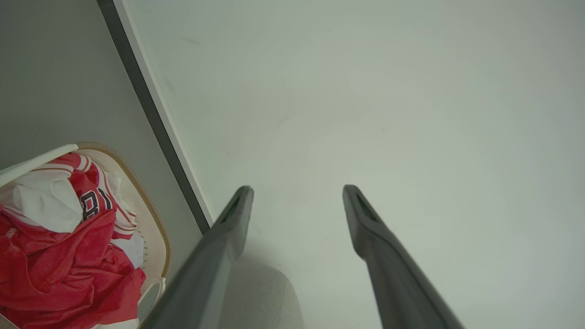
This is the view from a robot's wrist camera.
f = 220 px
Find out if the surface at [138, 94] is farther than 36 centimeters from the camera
yes
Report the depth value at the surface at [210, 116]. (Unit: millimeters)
around 582 millimeters
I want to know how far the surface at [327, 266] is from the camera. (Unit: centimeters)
around 82.4 centimeters
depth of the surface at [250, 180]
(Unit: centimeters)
around 66.9 centimeters
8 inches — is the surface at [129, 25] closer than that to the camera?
no
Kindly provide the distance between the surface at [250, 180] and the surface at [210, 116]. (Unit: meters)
around 0.211 meters
